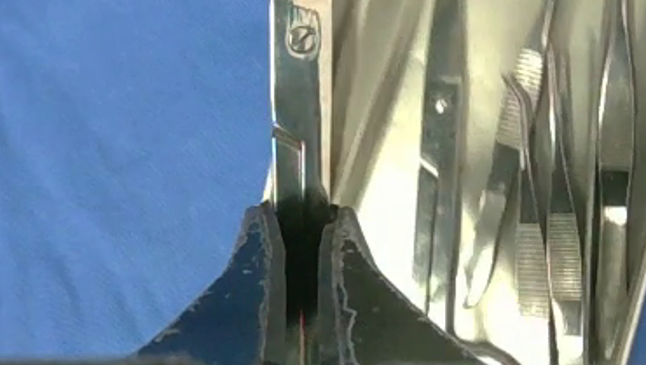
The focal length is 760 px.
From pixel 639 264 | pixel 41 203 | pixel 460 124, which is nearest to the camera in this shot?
pixel 639 264

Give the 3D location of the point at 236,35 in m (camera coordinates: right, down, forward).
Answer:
(-0.025, -0.043, 0.219)

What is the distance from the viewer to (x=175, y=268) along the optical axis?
0.230 m

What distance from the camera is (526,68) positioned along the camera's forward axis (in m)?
0.180

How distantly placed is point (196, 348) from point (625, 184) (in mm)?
121

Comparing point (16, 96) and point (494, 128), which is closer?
point (494, 128)

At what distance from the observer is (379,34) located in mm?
199

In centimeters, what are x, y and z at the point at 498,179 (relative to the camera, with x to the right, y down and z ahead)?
(4.2, -0.1, 18.3)

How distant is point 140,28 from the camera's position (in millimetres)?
234

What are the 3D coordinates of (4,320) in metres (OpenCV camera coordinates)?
(-0.109, 0.047, 0.261)

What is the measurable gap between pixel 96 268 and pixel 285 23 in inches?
5.65

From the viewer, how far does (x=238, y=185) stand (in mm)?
219

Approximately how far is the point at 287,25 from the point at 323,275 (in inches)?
1.76

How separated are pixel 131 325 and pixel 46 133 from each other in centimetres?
7.1

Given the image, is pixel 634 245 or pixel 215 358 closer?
pixel 215 358

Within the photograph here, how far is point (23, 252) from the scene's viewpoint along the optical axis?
0.256m

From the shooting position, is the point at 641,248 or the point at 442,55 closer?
the point at 641,248

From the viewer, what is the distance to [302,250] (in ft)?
0.390

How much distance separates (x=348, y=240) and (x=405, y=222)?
0.248 feet

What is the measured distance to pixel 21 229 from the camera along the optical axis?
25.7 cm

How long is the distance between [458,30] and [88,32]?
125mm

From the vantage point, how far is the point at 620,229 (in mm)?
170

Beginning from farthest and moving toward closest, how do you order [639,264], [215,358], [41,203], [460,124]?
[41,203]
[460,124]
[639,264]
[215,358]
